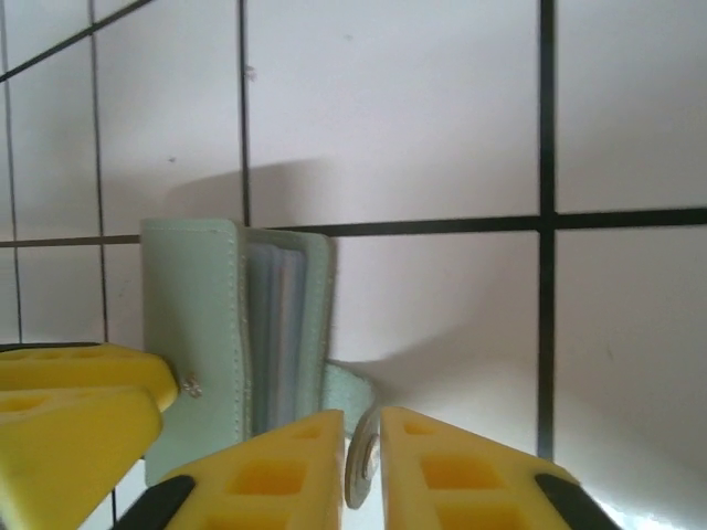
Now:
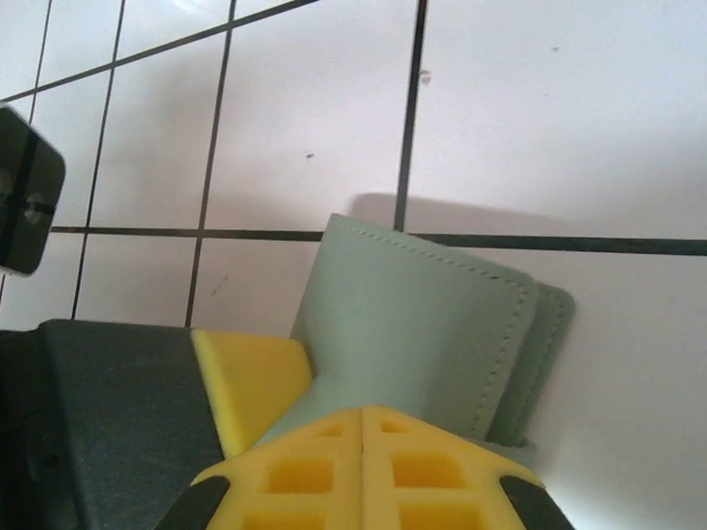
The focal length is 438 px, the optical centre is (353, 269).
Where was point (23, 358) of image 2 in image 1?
out of view
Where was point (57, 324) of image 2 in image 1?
moved
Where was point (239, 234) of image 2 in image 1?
[130, 239]
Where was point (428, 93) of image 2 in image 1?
[255, 89]
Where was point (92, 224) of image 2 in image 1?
[18, 237]
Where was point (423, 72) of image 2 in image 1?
[249, 68]
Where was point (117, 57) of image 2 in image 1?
[8, 68]
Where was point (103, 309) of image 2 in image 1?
[41, 317]
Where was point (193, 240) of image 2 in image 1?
[97, 247]
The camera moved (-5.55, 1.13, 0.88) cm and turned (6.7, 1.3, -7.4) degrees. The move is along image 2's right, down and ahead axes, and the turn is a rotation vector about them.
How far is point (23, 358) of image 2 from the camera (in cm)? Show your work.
In image 1: out of view, so can't triangulate
Depth by eye: about 10.4 cm
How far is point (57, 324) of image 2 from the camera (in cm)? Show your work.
In image 1: it moved, so can't triangulate
Depth by eye: about 10.4 cm
